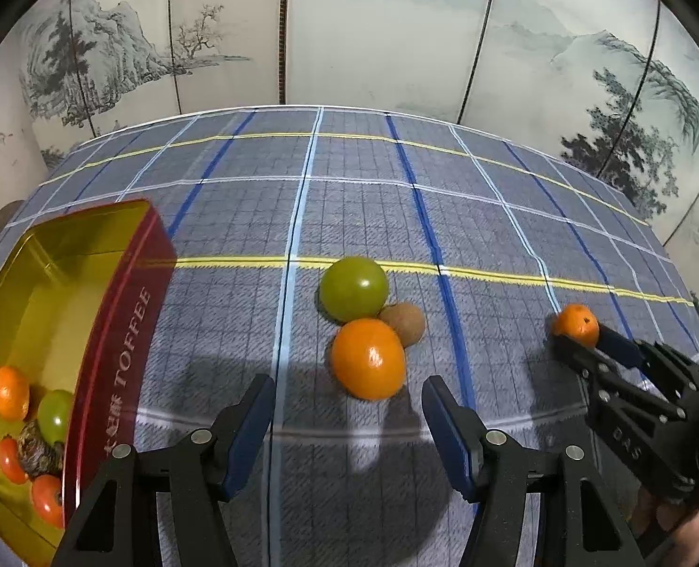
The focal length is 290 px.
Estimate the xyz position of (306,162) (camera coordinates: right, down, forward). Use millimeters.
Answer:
(-43, -125, 277)

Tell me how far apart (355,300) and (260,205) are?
0.134 metres

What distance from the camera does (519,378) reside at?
0.150m

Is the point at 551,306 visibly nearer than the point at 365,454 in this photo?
No

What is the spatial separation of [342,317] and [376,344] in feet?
0.108

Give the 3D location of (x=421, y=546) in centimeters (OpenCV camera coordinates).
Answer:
(3.5, 12.2, 9.0)

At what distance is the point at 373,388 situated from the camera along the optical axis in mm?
122

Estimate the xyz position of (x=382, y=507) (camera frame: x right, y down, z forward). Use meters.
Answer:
(0.016, 0.103, 0.103)

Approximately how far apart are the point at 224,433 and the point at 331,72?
803 mm

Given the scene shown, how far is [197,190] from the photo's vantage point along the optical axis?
0.782 ft

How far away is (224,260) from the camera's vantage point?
186 mm

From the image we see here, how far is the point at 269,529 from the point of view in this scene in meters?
0.092

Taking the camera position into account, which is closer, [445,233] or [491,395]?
[491,395]

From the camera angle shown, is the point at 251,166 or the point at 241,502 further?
the point at 251,166

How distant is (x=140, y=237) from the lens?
5.27 inches

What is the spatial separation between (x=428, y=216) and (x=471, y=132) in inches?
11.71

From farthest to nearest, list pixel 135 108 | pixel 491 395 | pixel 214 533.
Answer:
pixel 135 108 > pixel 491 395 > pixel 214 533

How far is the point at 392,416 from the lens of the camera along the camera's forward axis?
0.435ft

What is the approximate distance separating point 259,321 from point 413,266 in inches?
4.28

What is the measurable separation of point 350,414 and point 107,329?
12.9 cm

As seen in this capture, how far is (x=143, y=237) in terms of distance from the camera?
13.8 centimetres

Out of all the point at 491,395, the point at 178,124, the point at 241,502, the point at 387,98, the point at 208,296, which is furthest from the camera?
the point at 387,98

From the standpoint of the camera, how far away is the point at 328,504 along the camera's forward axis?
0.103m
